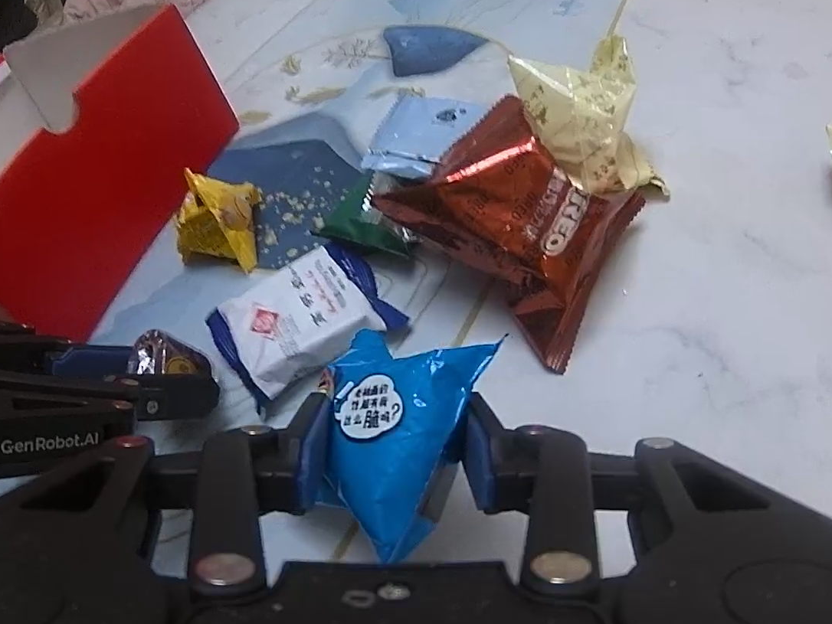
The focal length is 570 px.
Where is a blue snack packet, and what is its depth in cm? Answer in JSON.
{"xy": [397, 412], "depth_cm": 12.3}
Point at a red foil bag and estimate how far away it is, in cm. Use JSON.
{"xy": [499, 204], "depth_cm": 20.4}
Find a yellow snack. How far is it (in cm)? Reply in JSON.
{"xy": [214, 222], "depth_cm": 28.1}
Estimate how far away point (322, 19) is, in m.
0.47
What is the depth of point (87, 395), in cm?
15.6
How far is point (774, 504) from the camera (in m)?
0.06
